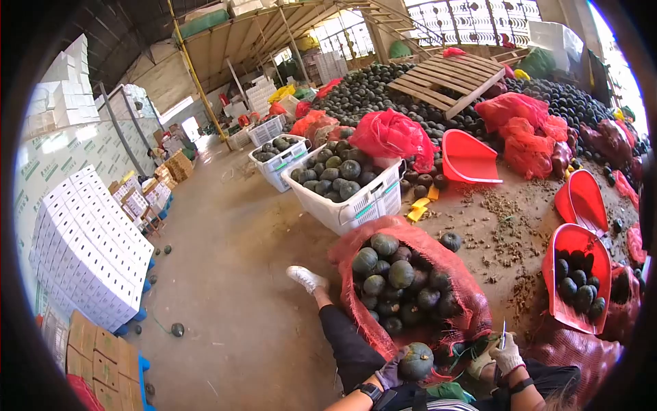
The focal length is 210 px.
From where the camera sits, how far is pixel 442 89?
1751 millimetres

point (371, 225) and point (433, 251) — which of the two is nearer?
point (433, 251)

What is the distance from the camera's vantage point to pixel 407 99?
74.78 inches

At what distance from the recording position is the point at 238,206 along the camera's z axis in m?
1.765

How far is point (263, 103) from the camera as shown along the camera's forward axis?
4.144 metres

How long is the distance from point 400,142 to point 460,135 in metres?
0.494

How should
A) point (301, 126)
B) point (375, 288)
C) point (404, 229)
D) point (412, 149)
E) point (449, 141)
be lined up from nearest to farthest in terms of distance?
point (375, 288) → point (404, 229) → point (412, 149) → point (449, 141) → point (301, 126)

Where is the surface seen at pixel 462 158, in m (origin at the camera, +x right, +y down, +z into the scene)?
(0.758, -0.260, 1.074)

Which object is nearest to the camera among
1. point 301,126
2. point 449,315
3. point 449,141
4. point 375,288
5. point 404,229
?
point 449,315

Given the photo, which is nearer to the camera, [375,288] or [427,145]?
[375,288]

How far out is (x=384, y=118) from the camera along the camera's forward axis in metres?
1.021

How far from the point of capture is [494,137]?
120.6cm

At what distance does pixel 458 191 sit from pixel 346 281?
34.17 inches

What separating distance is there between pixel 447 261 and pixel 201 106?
8.270 m

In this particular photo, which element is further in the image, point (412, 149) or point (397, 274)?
point (412, 149)

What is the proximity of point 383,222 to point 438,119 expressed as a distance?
4.310 ft

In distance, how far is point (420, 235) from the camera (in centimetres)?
83.8

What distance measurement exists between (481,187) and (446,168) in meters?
0.255

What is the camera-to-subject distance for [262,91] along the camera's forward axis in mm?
4177

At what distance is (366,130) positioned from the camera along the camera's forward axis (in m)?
1.048

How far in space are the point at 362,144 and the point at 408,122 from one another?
0.273m

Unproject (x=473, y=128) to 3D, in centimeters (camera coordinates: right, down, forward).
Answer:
(115.9, -61.5, 141.0)

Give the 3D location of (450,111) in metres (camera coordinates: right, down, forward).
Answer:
(1.001, -0.791, 1.513)
